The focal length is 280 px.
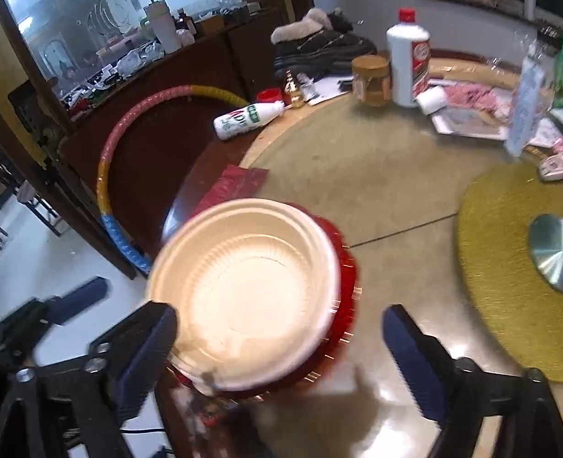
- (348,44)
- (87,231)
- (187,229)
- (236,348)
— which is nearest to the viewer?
(236,348)

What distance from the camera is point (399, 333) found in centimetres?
9.4

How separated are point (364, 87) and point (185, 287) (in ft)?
1.44

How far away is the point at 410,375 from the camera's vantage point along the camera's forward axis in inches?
3.18

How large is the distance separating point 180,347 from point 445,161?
1.438 feet

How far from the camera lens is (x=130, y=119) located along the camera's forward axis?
0.93 metres

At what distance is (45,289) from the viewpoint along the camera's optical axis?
4.833ft

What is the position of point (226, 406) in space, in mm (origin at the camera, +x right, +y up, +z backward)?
(-55, -177, -238)

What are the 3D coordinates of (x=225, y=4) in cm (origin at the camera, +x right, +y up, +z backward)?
(-26.9, 108.9, -102.7)

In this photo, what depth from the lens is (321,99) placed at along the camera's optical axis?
1.850 feet

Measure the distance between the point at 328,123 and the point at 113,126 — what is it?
2.909 feet

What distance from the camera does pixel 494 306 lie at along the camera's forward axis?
0.23m

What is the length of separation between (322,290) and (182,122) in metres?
1.14

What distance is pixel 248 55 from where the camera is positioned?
1224 millimetres

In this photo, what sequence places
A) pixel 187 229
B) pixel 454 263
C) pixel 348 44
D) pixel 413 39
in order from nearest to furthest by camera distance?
pixel 187 229 < pixel 454 263 < pixel 413 39 < pixel 348 44

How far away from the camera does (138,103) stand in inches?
37.55

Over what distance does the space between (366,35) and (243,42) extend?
33.44 inches

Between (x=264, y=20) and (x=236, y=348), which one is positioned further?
(x=264, y=20)

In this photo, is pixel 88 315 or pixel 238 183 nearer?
pixel 238 183

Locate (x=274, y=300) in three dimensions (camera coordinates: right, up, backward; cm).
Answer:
(-0.6, -5.8, -22.1)

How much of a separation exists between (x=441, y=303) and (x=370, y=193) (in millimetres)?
182

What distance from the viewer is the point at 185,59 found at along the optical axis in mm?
1012

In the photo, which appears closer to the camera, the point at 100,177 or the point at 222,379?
the point at 222,379
